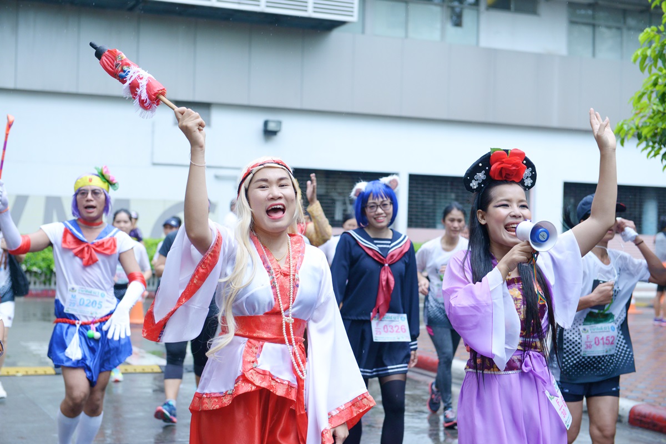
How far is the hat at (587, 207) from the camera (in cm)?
537.0
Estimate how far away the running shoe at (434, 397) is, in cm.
847.0
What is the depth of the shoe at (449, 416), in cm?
757.0
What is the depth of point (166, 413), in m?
7.552
